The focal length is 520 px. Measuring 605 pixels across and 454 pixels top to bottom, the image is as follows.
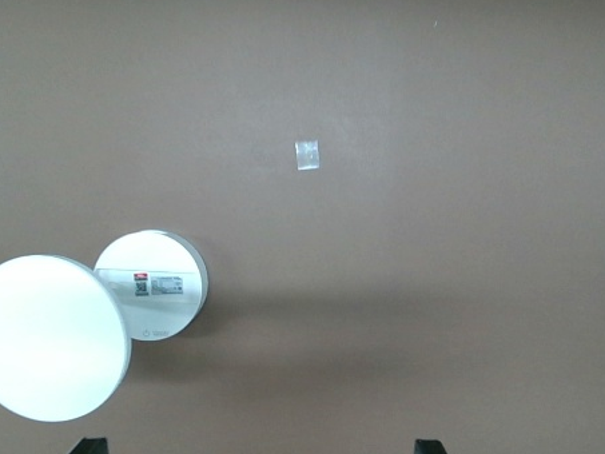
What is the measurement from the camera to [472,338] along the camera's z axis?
0.585 metres

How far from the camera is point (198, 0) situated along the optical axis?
56.2 centimetres

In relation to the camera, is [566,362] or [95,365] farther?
[566,362]

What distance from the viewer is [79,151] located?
0.570 m

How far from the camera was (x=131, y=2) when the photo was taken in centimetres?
56.2

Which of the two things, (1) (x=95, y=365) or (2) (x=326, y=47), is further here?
(2) (x=326, y=47)

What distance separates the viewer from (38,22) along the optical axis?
562 millimetres

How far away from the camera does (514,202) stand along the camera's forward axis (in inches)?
22.73

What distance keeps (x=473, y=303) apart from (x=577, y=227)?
143mm

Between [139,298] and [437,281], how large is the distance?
32.9 cm

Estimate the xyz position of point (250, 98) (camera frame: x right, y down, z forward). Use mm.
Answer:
(-57, -139, 568)

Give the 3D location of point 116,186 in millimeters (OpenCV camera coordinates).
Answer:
(-206, -45, 572)

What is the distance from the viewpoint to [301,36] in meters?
0.565

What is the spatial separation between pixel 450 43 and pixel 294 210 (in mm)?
245

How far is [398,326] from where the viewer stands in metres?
0.584

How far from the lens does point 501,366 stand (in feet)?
1.926

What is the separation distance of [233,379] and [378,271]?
207 millimetres

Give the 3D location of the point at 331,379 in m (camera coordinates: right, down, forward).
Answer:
(0.034, 0.176, 0.586)

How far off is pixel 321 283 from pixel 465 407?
8.75 inches

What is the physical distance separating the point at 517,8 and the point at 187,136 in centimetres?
38.0
